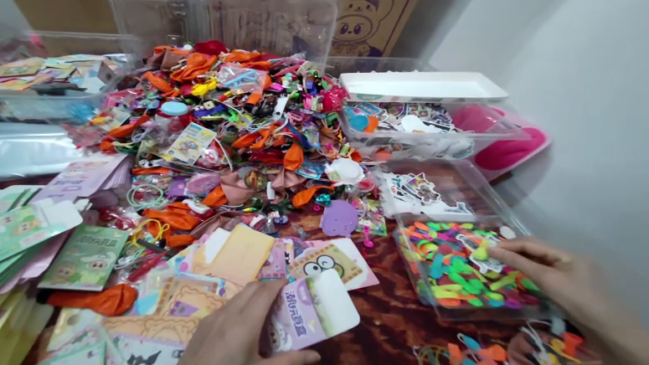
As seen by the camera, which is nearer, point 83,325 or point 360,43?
point 83,325

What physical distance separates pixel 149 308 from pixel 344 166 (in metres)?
0.39

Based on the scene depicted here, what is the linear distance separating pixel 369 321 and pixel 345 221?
0.17 meters

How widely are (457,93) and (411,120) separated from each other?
15.8 centimetres

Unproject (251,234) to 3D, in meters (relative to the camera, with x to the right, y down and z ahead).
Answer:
(-0.109, 0.100, 0.396)

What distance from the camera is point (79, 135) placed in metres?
0.40

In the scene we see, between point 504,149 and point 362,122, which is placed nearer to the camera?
point 362,122

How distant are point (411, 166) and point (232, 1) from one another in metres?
0.65

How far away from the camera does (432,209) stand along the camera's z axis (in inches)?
21.34

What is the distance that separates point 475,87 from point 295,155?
0.53m

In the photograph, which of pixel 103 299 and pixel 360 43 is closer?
pixel 103 299

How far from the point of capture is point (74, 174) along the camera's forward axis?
363mm

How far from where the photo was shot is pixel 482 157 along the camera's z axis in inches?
36.99

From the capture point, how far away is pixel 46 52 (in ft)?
1.85

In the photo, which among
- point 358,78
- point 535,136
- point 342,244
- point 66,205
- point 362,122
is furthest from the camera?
point 535,136

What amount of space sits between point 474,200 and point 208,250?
512mm

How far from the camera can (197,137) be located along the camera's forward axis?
41.8 centimetres

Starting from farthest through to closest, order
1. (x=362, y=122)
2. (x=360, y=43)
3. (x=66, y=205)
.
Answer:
(x=360, y=43)
(x=362, y=122)
(x=66, y=205)

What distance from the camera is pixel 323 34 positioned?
521mm

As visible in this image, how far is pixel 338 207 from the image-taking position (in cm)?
48.9

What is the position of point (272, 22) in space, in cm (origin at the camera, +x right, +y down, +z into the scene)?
(-12.2, -52.1, 56.0)

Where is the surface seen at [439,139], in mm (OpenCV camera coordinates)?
(233, -123, 592)

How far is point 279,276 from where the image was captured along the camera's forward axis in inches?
15.30
